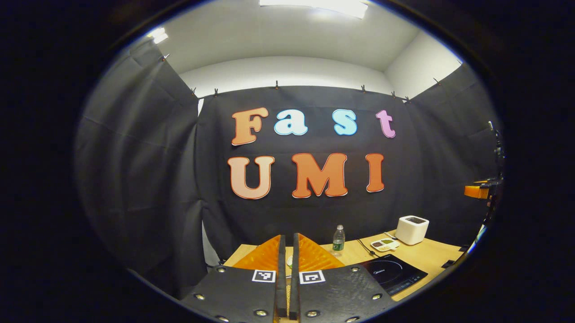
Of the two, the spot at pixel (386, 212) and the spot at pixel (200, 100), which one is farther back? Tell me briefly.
Looks like the spot at pixel (200, 100).
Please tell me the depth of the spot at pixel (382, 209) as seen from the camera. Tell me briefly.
Estimated at 81.2 cm.
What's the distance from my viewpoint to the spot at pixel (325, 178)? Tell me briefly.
88.2 cm, roughly.
